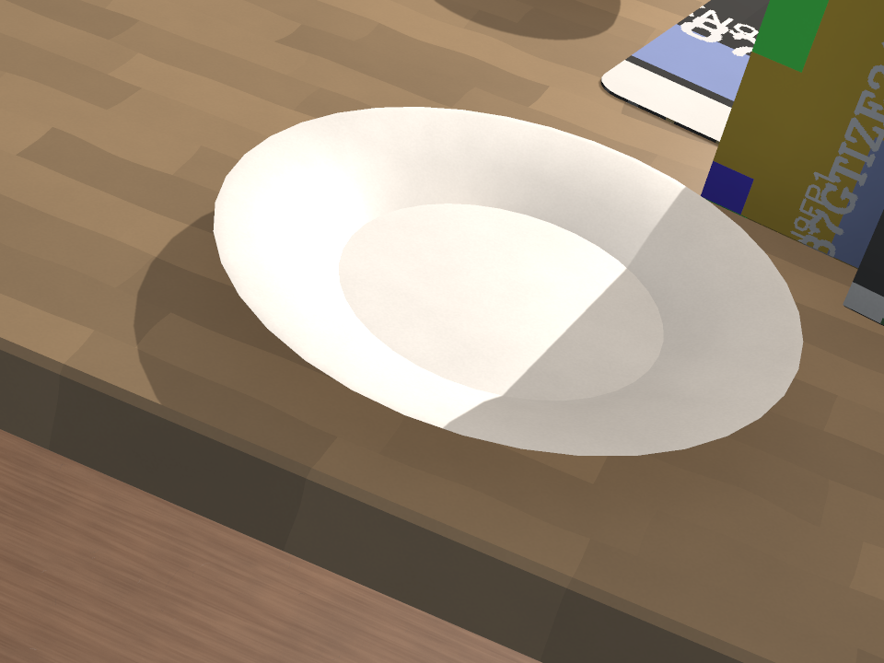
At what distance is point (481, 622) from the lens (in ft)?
1.328

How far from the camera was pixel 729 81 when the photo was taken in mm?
629

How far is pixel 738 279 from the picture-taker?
1.605 ft

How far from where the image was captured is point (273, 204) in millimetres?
469

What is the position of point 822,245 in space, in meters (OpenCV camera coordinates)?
(0.121, -0.027, 0.536)

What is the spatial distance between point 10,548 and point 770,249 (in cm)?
82.3

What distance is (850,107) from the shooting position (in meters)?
0.512

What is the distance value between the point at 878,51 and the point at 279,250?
190 millimetres

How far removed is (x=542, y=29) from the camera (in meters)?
0.633

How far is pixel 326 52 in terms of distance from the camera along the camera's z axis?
58.0 centimetres

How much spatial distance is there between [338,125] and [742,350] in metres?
0.140

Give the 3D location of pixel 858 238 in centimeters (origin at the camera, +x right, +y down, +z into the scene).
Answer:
(13.1, -2.9, 52.9)

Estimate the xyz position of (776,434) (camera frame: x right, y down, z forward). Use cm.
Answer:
(9.0, 2.8, 45.4)

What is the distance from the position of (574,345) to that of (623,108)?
0.525 ft

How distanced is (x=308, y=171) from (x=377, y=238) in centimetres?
2.8

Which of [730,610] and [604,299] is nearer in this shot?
[730,610]

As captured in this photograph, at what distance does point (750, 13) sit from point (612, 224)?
21.5cm

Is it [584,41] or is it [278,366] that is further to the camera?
[584,41]

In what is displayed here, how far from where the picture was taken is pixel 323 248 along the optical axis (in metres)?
0.468

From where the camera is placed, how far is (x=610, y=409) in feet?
1.414

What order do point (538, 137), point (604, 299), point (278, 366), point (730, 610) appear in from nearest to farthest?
point (730, 610), point (278, 366), point (604, 299), point (538, 137)

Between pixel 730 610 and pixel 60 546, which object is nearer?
pixel 730 610

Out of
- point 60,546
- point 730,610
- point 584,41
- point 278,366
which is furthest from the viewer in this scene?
point 60,546
